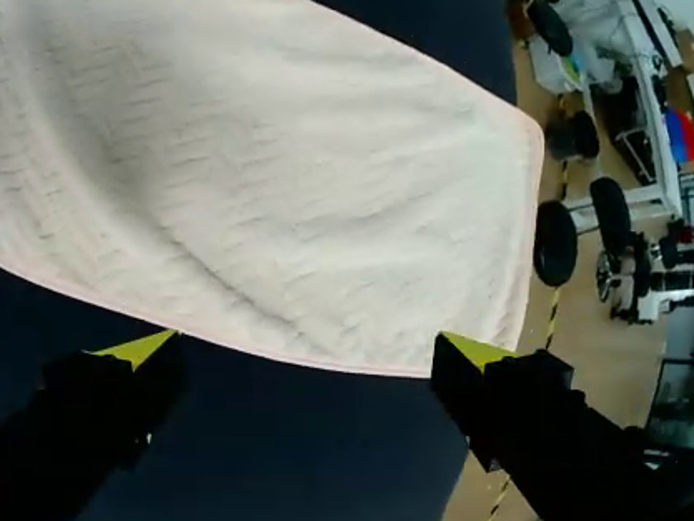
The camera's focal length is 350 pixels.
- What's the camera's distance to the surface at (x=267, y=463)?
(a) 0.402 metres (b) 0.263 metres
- b
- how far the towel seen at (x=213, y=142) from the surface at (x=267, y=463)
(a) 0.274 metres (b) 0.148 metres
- a
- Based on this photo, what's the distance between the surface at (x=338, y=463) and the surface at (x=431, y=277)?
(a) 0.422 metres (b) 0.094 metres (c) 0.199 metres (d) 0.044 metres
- c
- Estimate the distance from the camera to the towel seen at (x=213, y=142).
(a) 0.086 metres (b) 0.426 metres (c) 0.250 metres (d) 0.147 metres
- c
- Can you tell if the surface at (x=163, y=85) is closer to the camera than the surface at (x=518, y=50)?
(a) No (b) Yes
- b
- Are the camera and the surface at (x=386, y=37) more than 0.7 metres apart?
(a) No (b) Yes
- a
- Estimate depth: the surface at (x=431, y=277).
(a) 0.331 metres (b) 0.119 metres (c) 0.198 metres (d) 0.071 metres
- a
